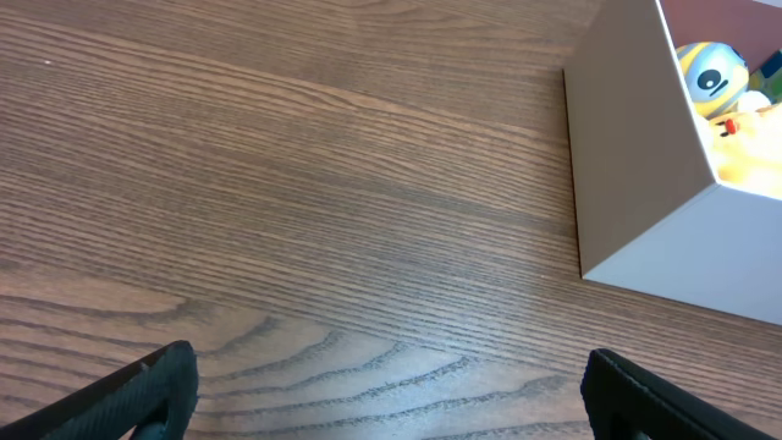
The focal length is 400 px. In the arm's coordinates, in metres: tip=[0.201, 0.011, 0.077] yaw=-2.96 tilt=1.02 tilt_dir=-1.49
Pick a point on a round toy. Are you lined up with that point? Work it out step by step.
Round toy: pixel (712, 62)
Spot straight below the gripper: (355, 407)
Error right in the image ~ 0.216 m
Error up in the image ~ 0.204 m
Image right, in the arm's axes = (cos(yaw), sin(yaw)) = (cos(-2.96), sin(-2.96)) = (-0.984, -0.181)
Image up, in the arm's axes = (-sin(yaw), cos(yaw)) = (0.181, -0.984)
Move = error right * image right + error up * image up = 0.216 * (-0.984, -0.181) + 0.204 * (0.181, -0.984) = (-0.176, -0.240) m
Target = tip + move = (0.201, 0.011) + (-0.176, -0.240) = (0.025, -0.229) m
Distance to move = sqrt((-0.176)**2 + (-0.240)**2) = 0.298 m
Lined up (within 0.02 m)? 0.298 >= 0.02, so no
